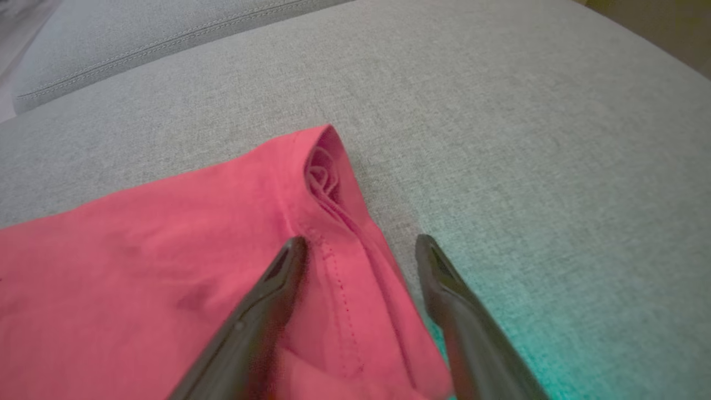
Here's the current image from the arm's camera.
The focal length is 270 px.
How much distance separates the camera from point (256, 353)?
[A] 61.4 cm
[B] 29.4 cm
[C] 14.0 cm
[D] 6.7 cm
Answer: [D]
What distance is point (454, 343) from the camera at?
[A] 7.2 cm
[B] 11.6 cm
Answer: [A]
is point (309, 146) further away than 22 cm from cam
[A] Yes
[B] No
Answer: [B]
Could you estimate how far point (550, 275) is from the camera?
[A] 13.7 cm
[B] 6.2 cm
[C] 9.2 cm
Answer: [C]
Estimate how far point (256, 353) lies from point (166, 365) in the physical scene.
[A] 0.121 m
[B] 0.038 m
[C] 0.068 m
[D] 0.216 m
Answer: [B]
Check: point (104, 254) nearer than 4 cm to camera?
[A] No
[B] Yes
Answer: [A]
